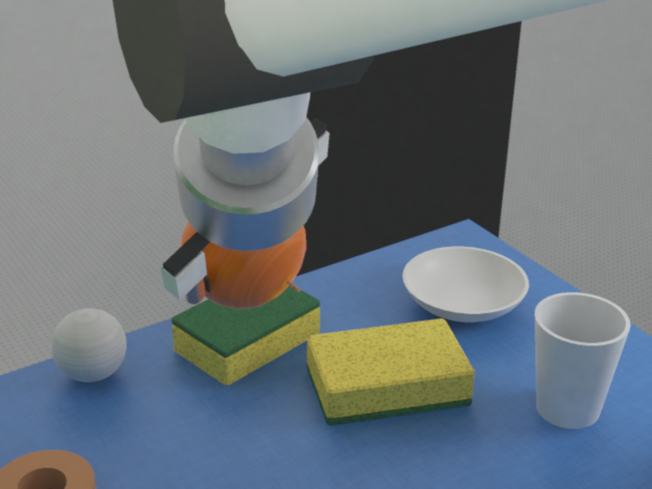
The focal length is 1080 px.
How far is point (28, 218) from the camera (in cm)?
299.8
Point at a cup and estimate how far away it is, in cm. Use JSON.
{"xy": [573, 363], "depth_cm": 76.4}
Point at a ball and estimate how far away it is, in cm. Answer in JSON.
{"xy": [89, 345], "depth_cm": 81.0}
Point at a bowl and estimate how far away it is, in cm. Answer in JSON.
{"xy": [465, 283], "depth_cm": 96.6}
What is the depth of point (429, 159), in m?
2.394
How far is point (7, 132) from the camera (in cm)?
348.6
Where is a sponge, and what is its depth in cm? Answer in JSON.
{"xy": [389, 372], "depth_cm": 80.5}
